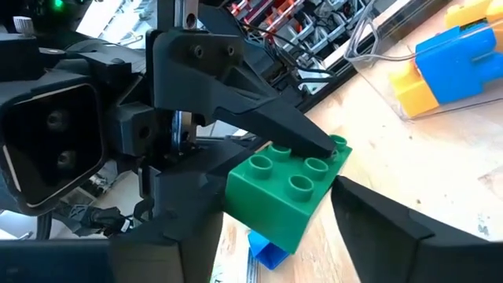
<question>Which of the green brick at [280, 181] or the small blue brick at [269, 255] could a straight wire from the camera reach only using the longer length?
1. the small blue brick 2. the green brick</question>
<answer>1.</answer>
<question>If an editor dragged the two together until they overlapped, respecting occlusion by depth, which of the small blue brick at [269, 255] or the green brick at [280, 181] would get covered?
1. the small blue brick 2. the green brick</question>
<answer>1.</answer>
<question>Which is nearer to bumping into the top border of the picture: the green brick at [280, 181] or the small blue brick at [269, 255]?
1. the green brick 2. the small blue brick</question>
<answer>1.</answer>
